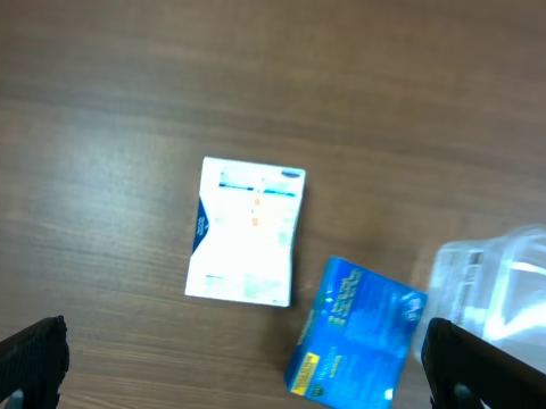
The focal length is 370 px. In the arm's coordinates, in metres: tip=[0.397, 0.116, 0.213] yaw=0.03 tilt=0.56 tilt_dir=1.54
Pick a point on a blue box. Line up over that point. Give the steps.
Blue box: at (349, 357)
Where the gripper would land: (236, 274)
Error right in the image ≈ 0.089 m
Error up in the image ≈ -0.064 m
Image right, in the arm's axes = (cos(yaw), sin(yaw)) = (cos(0.03), sin(0.03)) = (1.000, 0.030)
Image up, in the arm's axes = (-sin(yaw), cos(yaw)) = (-0.030, 1.000)
Move = error right * image right + error up * image up = 0.089 * (1.000, 0.030) + (-0.064) * (-0.030, 1.000) = (0.091, -0.061) m
Goal = tip + move = (0.397, 0.116) + (0.091, -0.061) = (0.488, 0.055) m
Length of the move = sqrt(0.091^2 + (-0.061)^2) = 0.110 m
Lined up before moving (within 0.02 m)? 0.110 >= 0.02, so no
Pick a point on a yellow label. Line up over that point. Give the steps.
Yellow label: at (311, 358)
Where the gripper would land: (236, 274)
Error right in the image ≈ 0.059 m
Error up in the image ≈ -0.064 m
Image right, in the arm's axes = (cos(yaw), sin(yaw)) = (cos(0.03), sin(0.03)) = (1.000, 0.030)
Image up, in the arm's axes = (-sin(yaw), cos(yaw)) = (-0.030, 1.000)
Move = error right * image right + error up * image up = 0.059 * (1.000, 0.030) + (-0.064) * (-0.030, 1.000) = (0.061, -0.062) m
Goal = tip + move = (0.397, 0.116) + (0.061, -0.062) = (0.458, 0.054) m
Length of the move = sqrt(0.061^2 + (-0.062)^2) = 0.087 m
Lined up before moving (within 0.02 m)? 0.087 >= 0.02, so no
